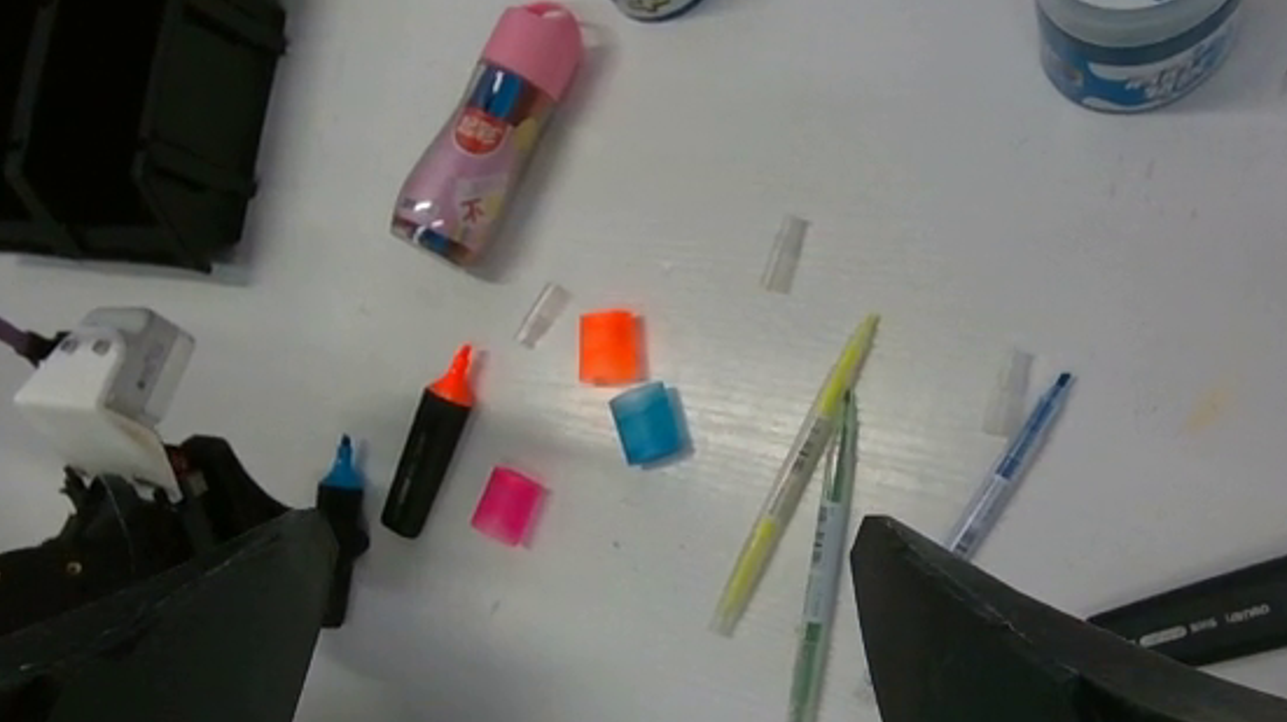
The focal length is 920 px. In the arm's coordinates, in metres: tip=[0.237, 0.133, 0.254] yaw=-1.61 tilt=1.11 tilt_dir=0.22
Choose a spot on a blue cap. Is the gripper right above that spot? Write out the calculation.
Blue cap: pixel (652, 431)
Spot straight below the gripper: (902, 564)
Gap right in the picture ≈ -0.100 m
Gap up in the picture ≈ 0.058 m
Picture right, in the arm's axes = (cos(yaw), sin(yaw)) = (cos(-1.61), sin(-1.61)) = (-0.039, -0.999)
Picture up, in the arm's axes = (-sin(yaw), cos(yaw)) = (0.999, -0.039)
Move = gap right · picture right + gap up · picture up = -0.100 · (-0.039, -0.999) + 0.058 · (0.999, -0.039) = (0.062, 0.098) m
Target = tip + move = (0.237, 0.133) + (0.062, 0.098) = (0.299, 0.231) m
Distance to move = √(0.062² + 0.098²) = 0.116 m
Lined up (within 0.02 m)? 0.116 ≥ 0.02, so no
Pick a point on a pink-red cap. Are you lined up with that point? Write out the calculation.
Pink-red cap: pixel (538, 38)
Spot straight below the gripper: (902, 564)
Gap right in the picture ≈ -0.142 m
Gap up in the picture ≈ 0.241 m
Picture right, in the arm's axes = (cos(yaw), sin(yaw)) = (cos(-1.61), sin(-1.61)) = (-0.039, -0.999)
Picture up, in the arm's axes = (-sin(yaw), cos(yaw)) = (0.999, -0.039)
Move = gap right · picture right + gap up · picture up = -0.142 · (-0.039, -0.999) + 0.241 · (0.999, -0.039) = (0.246, 0.132) m
Target = tip + move = (0.237, 0.133) + (0.246, 0.132) = (0.483, 0.265) m
Distance to move = √(0.246² + 0.132²) = 0.279 m
Lined up (within 0.02 m)? 0.279 ≥ 0.02, so no
